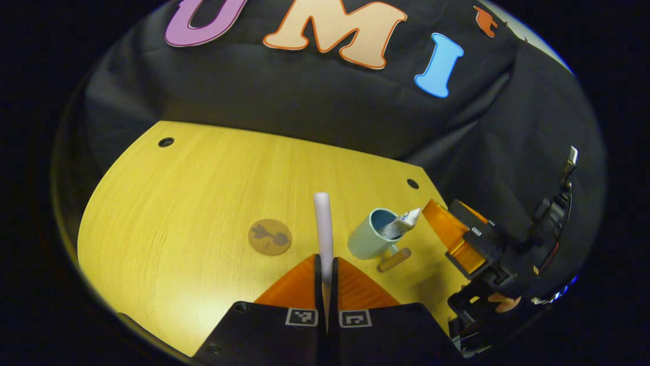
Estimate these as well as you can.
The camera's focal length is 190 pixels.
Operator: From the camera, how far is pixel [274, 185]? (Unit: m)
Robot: 0.450 m
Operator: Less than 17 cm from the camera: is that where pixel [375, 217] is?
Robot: Nope
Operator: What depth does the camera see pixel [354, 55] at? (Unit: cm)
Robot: 38.9 cm
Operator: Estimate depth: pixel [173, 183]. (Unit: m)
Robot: 0.337 m
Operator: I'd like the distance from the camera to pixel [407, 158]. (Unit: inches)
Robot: 30.4 in
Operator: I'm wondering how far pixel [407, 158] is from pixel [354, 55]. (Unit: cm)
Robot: 55.1 cm
